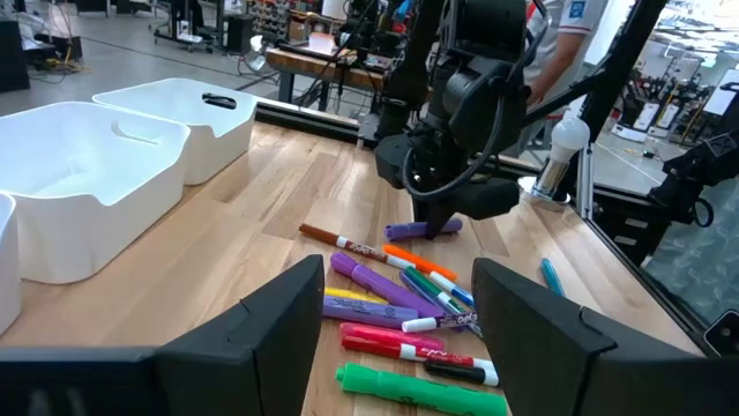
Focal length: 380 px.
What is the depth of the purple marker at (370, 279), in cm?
36.4
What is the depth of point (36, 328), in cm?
25.0
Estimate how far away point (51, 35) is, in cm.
344.9
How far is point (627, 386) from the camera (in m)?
0.053
